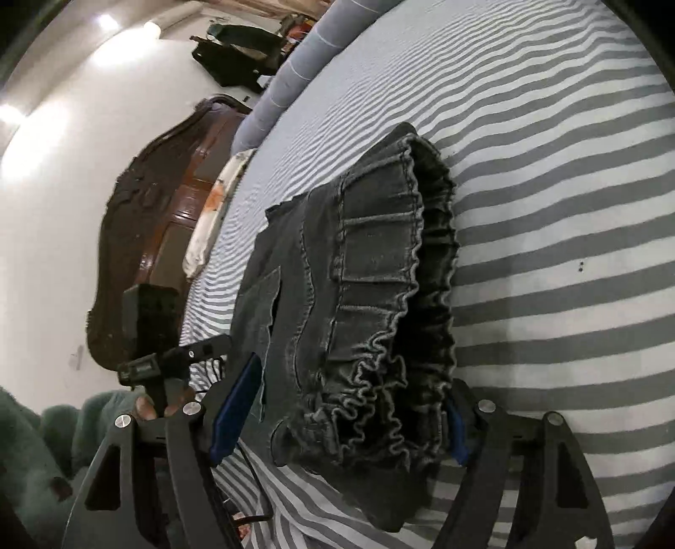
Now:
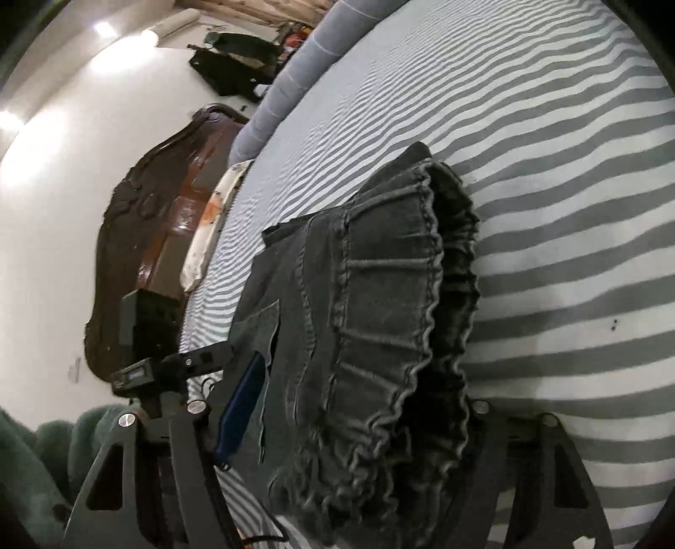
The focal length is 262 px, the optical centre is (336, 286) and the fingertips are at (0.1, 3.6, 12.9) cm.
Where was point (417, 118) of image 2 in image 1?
[408, 104]
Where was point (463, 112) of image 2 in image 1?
[448, 97]
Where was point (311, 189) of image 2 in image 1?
[311, 171]
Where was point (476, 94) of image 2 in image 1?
[461, 81]
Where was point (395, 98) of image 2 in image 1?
[390, 87]
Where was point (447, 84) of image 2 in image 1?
[436, 73]
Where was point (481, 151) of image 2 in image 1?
[460, 129]
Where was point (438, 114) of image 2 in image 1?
[427, 100]
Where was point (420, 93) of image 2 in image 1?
[412, 82]
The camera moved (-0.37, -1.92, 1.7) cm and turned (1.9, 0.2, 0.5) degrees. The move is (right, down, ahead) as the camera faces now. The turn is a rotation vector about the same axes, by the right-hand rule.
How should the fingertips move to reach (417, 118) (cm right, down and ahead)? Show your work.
Same point in image 1: (408, 104)
Lens distortion: significant, but it mostly cancels in the depth
With the camera's turn undone = (408, 104) rotated by (-1.9, -0.2, -0.5) degrees = (404, 116)
Shift in x = 404 - 417 = -13 px
Pixels from centre = 404 - 336 = 68 px
Depth = (focal length * move right - pixels from centre * move ahead) / shift = (262 * (-0.37) - 68 * 1.7) / (-13) = (-96.94 - 115.6) / (-13) = -212.54 / (-13) = 16.3 cm
Right of the camera: about 6.3 cm
Down from the camera: about -12.9 cm
Offset = (right, down, depth) - fingertips = (6.3, -12.9, 16.3) - (0.1, 3.6, 12.9) = (6.2, -16.5, 3.4) cm
Is that point where the fingertips would close? no
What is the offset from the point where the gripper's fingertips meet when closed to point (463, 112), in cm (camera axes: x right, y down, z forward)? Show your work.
Same point in image 1: (448, 97)
Lens distortion: significant, but it mostly cancels in the depth
With the camera's turn undone = (448, 97) rotated by (-1.9, -0.2, -0.5) degrees = (443, 109)
Shift in x = 443 - 463 = -20 px
Pixels from centre = 443 - 336 = 107 px
Depth = (focal length * move right - pixels from centre * move ahead) / shift = (262 * (-0.37) - 107 * 1.7) / (-20) = (-96.94 - 181.9) / (-20) = -278.84 / (-20) = 13.9 cm
Right of the camera: about 9.1 cm
Down from the camera: about -12.4 cm
Offset = (right, down, depth) - fingertips = (9.1, -12.4, 13.9) - (0.1, 3.6, 12.9) = (9.0, -16.0, 1.0) cm
Is that point where the fingertips would close? no
